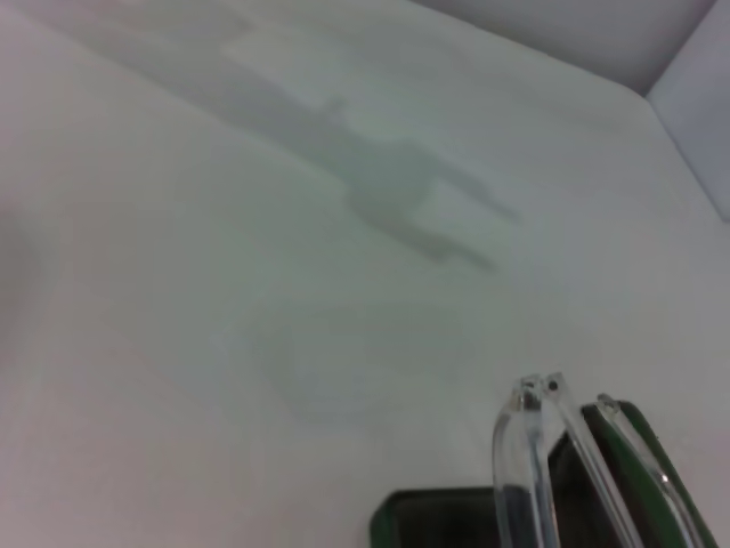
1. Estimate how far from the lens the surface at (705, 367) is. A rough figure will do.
40 cm
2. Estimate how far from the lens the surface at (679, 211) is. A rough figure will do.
53 cm
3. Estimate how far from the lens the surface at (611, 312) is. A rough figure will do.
40 cm
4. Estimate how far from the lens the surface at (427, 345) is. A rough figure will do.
32 cm
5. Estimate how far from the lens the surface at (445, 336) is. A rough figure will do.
33 cm
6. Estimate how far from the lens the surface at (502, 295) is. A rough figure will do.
37 cm
